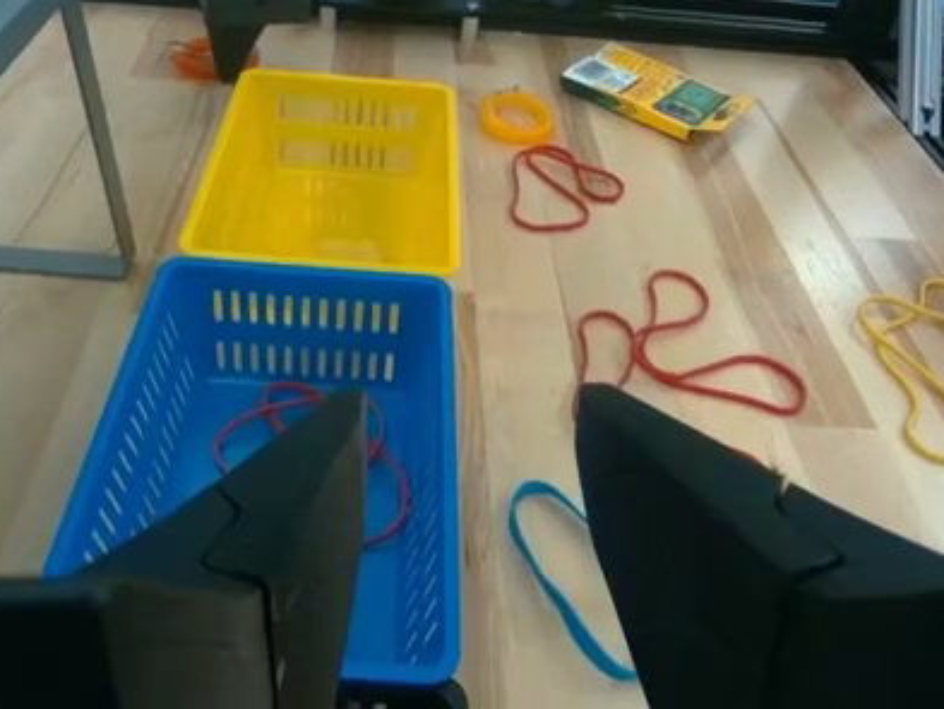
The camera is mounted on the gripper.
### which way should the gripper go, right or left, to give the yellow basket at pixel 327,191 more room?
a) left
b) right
b

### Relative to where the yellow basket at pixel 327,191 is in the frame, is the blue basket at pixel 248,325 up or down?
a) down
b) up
a

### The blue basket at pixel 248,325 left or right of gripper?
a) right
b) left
b

